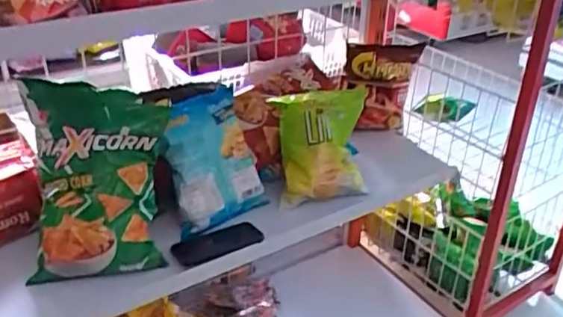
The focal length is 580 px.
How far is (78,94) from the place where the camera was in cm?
88.6

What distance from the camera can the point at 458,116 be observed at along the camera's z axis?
4.640 ft

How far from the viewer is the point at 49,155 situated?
84.7cm

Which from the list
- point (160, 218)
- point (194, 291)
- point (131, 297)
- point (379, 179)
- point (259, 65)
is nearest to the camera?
point (131, 297)

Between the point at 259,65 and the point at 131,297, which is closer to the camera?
the point at 131,297

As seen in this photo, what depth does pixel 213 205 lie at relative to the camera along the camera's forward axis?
0.952 m

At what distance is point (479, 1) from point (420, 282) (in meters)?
0.676

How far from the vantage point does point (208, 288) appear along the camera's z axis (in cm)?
130.9

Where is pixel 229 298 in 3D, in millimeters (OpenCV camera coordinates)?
(-115, 312, 1285)

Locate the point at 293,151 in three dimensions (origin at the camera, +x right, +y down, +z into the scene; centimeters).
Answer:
(2.1, -1.2, 100.7)

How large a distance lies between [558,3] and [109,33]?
794 mm

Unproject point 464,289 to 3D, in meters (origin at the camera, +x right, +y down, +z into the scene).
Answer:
(0.422, 0.301, 1.328)

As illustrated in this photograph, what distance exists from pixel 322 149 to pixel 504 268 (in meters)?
0.692

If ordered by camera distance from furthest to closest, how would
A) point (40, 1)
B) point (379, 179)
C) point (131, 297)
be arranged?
point (379, 179)
point (131, 297)
point (40, 1)

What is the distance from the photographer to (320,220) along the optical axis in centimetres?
101.0

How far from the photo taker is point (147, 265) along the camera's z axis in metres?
0.904

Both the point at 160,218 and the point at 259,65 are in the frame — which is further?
the point at 259,65

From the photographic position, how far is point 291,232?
985 millimetres

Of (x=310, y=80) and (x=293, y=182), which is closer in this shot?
(x=293, y=182)

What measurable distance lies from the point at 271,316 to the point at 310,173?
415 mm

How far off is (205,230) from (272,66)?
40.3 centimetres

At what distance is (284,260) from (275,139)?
0.477 m

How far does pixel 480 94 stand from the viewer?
1.319 meters
